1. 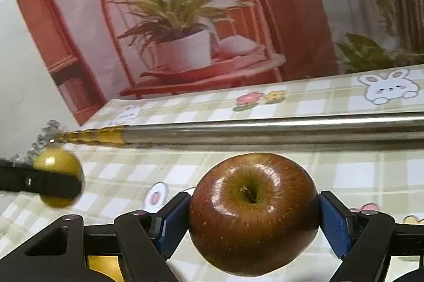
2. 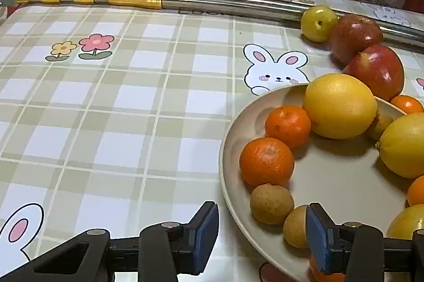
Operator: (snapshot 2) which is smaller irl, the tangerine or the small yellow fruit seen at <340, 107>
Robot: the tangerine
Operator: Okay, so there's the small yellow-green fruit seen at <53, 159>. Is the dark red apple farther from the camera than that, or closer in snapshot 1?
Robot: closer
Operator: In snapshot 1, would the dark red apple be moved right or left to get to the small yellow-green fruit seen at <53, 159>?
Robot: left
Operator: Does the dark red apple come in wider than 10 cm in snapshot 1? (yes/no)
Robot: no
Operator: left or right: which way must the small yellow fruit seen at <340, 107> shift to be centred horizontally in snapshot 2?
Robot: left
